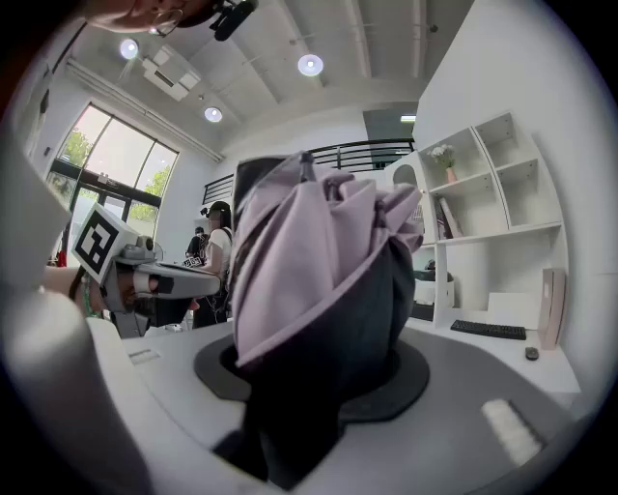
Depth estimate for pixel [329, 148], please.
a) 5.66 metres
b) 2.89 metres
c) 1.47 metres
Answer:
b
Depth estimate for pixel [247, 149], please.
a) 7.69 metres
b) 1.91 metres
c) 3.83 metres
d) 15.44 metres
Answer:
c
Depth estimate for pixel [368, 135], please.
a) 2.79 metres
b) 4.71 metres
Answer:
a
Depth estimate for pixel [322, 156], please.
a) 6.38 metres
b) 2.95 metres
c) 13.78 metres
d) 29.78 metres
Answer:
b
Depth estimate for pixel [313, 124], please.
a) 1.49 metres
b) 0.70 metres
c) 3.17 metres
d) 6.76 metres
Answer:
c
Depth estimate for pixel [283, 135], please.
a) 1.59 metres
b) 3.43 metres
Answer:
b
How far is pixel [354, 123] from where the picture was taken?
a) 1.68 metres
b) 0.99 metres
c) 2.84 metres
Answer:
c
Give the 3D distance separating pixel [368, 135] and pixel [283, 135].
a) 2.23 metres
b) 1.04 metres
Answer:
a
